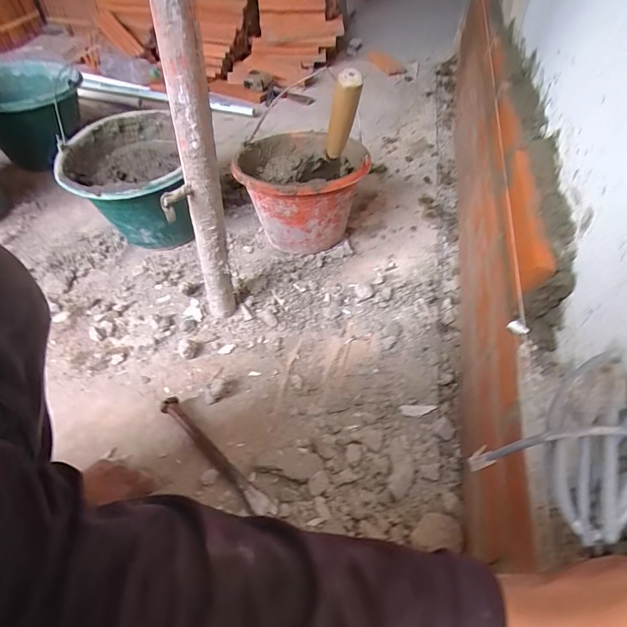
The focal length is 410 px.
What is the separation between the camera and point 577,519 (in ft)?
0.664

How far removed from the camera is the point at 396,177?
3.216ft

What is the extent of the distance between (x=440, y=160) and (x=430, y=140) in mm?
113

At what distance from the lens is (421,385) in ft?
1.996

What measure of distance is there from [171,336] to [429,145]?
0.843m

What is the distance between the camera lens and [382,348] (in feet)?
2.131

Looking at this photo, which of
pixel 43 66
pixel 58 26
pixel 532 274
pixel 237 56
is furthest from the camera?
pixel 58 26

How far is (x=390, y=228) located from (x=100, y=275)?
57.6 centimetres

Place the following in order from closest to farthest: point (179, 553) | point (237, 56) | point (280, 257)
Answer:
point (179, 553) → point (280, 257) → point (237, 56)

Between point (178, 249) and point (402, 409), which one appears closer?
point (402, 409)

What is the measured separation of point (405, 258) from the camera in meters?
0.794

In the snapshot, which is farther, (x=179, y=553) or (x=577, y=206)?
(x=577, y=206)

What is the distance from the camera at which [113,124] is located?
790 mm

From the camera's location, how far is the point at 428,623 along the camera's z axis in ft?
0.583

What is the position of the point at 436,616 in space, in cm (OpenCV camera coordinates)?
(5.3, 13.1, 17.8)

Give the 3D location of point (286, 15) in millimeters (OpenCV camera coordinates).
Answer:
(-87, -963, 1325)

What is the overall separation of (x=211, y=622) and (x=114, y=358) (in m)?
0.534

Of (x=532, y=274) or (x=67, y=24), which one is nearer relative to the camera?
(x=532, y=274)

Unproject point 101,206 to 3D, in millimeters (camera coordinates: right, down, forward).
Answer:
(-356, -180, 690)

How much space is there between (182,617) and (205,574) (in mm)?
18

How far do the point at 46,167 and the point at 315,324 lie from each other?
2.352ft

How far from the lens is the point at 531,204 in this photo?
1.472 ft

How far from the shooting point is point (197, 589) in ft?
0.634
